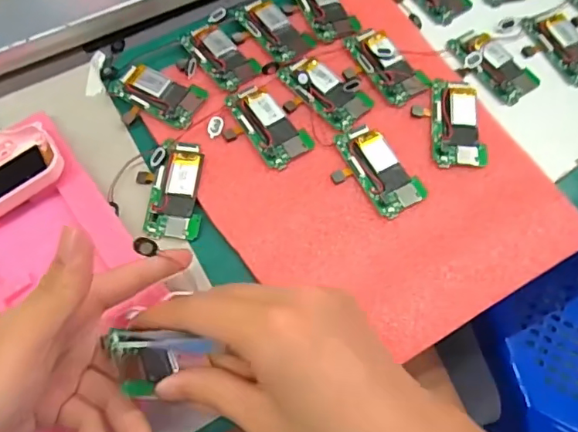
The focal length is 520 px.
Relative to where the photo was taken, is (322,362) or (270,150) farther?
(270,150)

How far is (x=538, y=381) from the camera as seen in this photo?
603 millimetres

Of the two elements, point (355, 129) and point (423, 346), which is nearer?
point (423, 346)

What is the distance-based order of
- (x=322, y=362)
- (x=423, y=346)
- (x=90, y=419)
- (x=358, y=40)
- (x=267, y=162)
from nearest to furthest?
(x=322, y=362) → (x=90, y=419) → (x=423, y=346) → (x=267, y=162) → (x=358, y=40)

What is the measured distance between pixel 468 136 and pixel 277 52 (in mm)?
160

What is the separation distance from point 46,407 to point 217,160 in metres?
0.194

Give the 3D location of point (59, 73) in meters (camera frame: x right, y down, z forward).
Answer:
(-0.188, -0.117, 0.427)

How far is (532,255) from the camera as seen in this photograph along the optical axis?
1.135 feet

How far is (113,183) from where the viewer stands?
378mm

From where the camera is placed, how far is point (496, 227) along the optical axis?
1.166ft

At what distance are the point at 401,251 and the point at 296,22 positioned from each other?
0.682 ft

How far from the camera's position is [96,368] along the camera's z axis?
0.273m

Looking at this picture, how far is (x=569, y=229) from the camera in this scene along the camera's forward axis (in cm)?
35.0

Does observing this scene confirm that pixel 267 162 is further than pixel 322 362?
Yes

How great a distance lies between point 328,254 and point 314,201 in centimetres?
4.1

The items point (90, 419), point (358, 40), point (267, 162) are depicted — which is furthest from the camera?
point (358, 40)

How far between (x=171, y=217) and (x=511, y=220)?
235 mm

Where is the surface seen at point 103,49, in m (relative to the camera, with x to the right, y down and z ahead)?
(-0.153, -0.137, 0.429)

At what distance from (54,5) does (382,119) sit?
0.262 m

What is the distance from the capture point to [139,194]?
0.379 m

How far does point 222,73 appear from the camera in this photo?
40.6 cm

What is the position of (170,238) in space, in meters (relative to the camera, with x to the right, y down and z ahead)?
(-0.083, 0.016, 0.365)

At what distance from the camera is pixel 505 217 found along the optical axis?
0.358 m
